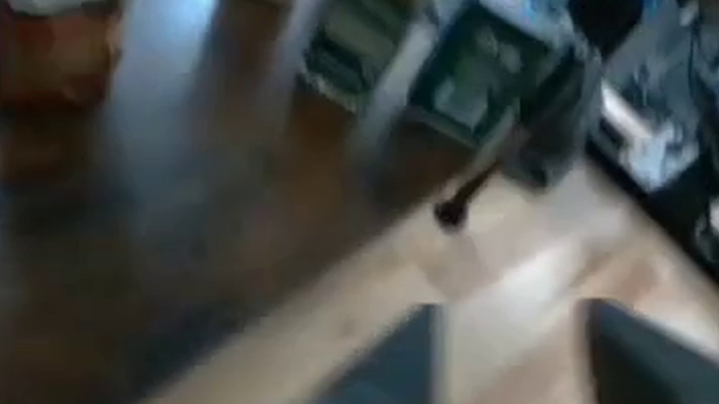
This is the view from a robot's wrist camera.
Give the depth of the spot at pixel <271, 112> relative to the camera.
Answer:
roughly 35.4 centimeters
